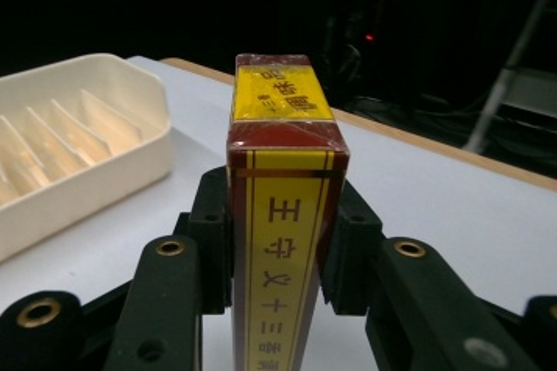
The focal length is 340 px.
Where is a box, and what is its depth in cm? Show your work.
Pixel: (286, 201)
Edge pixels: (231, 212), (334, 212)
Apparent size = 334 − 231 = 103 px
True size ≈ 2.4 cm
Distance = focal length × true size / apparent size = 340 × 2.4 / 103 = 7.9 cm
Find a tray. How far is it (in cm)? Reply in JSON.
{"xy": [28, 162], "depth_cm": 34.2}
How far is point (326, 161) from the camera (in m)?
0.072
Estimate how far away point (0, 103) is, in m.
0.317
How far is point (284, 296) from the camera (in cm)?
9.5
